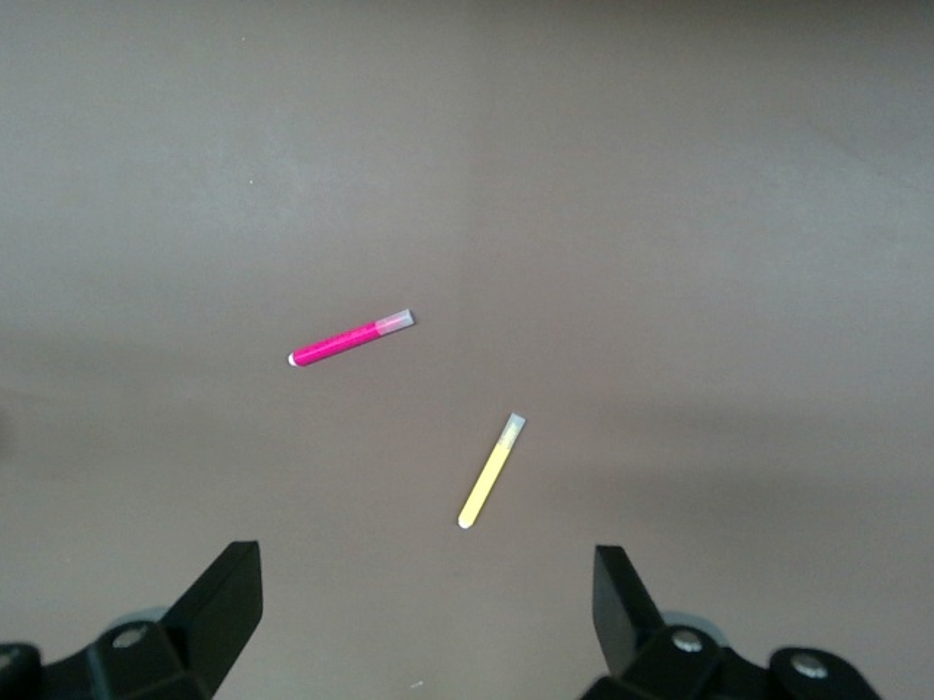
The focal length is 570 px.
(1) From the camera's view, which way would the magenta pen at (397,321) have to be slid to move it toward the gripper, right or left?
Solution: Right
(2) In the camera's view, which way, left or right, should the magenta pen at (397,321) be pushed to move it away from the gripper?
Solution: Left
